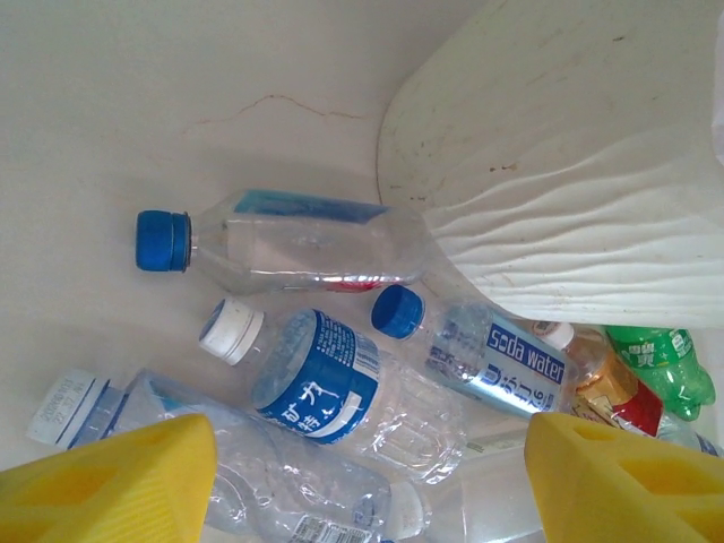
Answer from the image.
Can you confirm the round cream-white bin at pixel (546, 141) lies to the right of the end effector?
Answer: Yep.
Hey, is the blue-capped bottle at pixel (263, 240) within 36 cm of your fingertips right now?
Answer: Yep.
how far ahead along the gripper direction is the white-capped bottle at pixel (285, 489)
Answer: Approx. 3.1 in.
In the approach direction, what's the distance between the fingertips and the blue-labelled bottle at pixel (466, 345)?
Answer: Approx. 6.4 in.
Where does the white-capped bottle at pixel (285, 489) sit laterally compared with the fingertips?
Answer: 1.6 in left.
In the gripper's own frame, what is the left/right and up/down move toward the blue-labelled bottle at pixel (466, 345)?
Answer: 2.5 in right, 3.6 in down.
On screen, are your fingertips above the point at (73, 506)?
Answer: Yep.
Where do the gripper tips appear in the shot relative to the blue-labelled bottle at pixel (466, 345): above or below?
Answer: Below.
